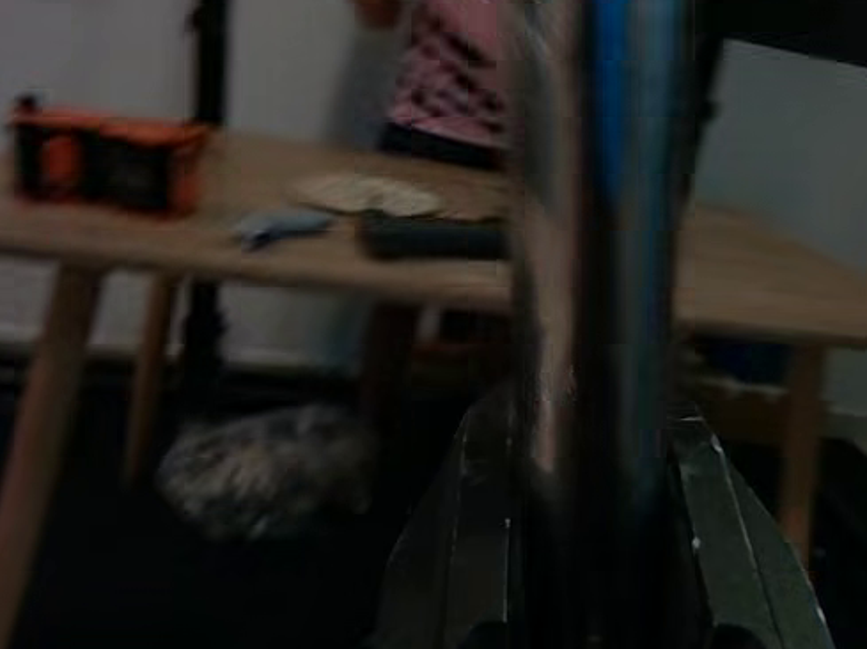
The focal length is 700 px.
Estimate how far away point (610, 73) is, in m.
0.07
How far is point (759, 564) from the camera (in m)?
0.07
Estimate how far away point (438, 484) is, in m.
0.08
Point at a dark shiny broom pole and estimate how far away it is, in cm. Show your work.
Pixel: (598, 18)
Opposite edges: (518, 316), (671, 314)
Apparent size = √((671 - 518)² + (316 - 314)²) = 153 px
True size ≈ 1.6 cm
Distance = focal length · true size / apparent size = 700 · 1.6 / 153 = 7.3 cm
